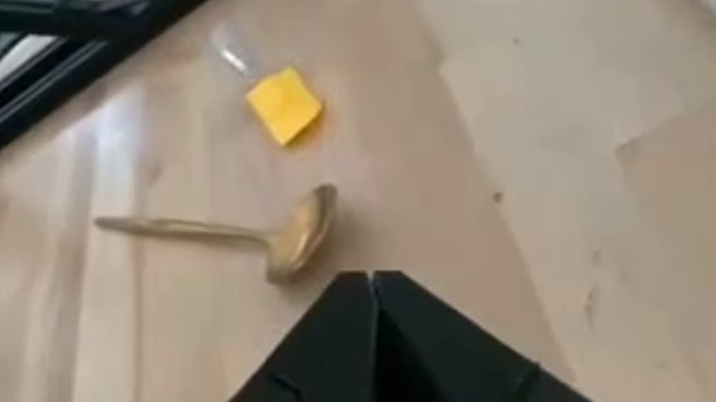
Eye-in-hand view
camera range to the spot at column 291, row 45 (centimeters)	47
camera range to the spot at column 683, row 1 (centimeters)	32
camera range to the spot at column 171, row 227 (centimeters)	43
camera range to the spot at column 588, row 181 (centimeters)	30
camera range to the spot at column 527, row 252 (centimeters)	30
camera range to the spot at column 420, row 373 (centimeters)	8
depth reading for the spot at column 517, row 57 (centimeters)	36
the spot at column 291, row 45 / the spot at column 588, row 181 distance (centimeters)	23
